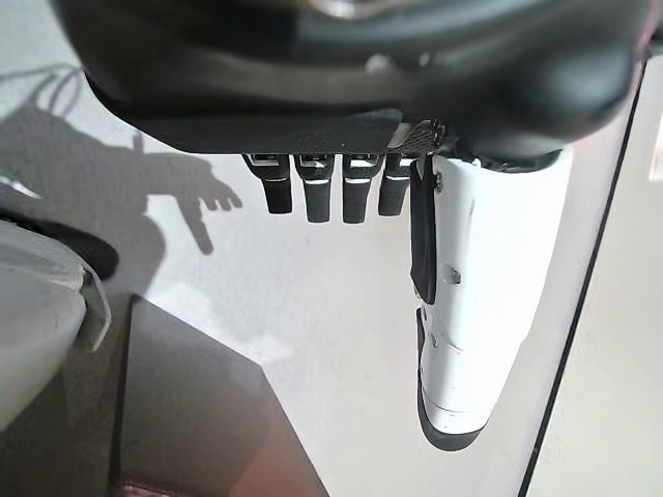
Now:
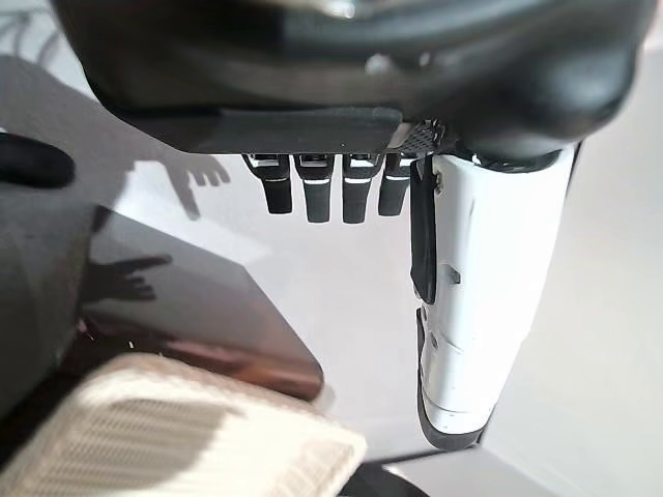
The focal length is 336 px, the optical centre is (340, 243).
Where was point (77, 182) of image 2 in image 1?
[118, 274]
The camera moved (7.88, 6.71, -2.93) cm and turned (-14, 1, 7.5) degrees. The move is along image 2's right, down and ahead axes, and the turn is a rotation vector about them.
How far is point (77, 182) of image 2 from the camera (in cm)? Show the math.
In image 1: (118, 274)
Lens distortion: small
Corrected for the turn = (118, 274) rotated by (14, -1, -7.5) degrees = (111, 221)
Disparity in y = 221 - 182 = 39 px
Pixels from centre = 221 - 243 = -22 px
Depth = (focal length × move down - pixels from centre × move ahead) / disparity = (336 × 6.71 - (-22) × (-2.93)) / 39 = (2254.56 - 64.46) / 39 = 2190.1 / 39 = 56.2 cm
